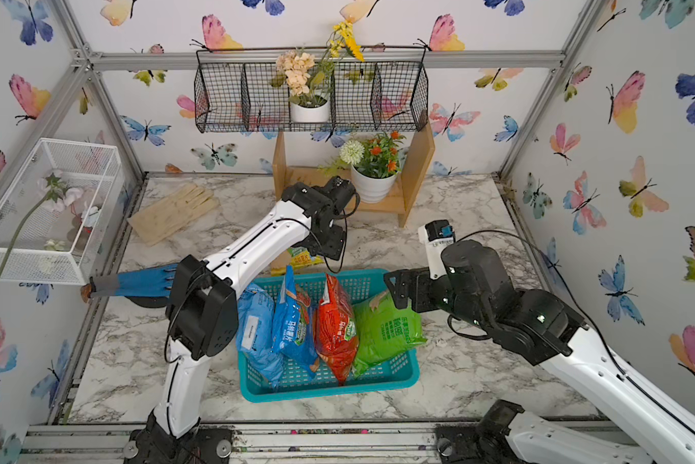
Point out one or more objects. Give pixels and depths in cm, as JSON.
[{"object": "pink artificial flower stem", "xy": [57, 194], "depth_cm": 76.1}]
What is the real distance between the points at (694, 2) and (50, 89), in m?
1.251
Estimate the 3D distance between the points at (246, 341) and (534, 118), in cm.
97.9
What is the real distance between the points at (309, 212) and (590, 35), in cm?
81.9
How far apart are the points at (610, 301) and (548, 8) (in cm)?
66.6
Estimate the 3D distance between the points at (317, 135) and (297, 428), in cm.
76.6
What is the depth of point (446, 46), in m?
0.957
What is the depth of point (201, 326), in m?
0.520
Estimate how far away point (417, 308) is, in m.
0.616
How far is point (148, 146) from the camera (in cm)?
118.2
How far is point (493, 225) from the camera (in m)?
1.114
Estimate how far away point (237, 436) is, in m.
0.772
